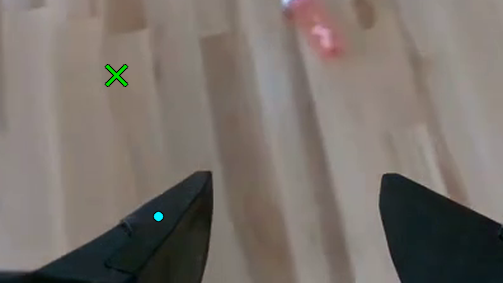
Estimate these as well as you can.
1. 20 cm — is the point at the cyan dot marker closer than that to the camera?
yes
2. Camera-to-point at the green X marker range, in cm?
roughly 36.4 cm
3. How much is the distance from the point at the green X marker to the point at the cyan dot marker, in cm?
roughly 31.1 cm
